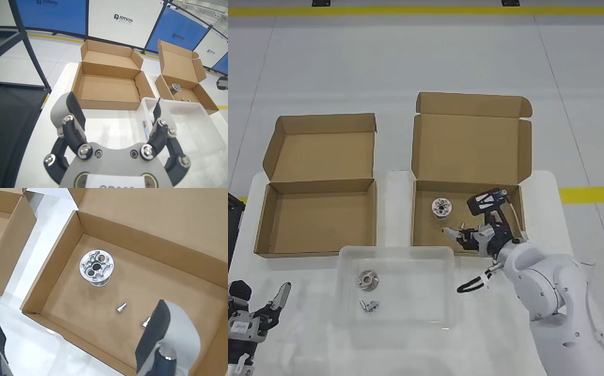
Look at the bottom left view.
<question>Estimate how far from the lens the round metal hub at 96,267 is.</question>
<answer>Around 27.6 cm.</answer>
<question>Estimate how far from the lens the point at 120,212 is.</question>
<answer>Around 28.0 cm.</answer>
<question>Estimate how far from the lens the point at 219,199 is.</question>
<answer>Around 25.5 cm.</answer>
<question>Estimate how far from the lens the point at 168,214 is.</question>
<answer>Around 26.8 cm.</answer>
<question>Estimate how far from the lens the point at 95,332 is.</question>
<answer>Around 30.0 cm.</answer>
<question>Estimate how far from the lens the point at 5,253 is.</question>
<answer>Around 29.9 cm.</answer>
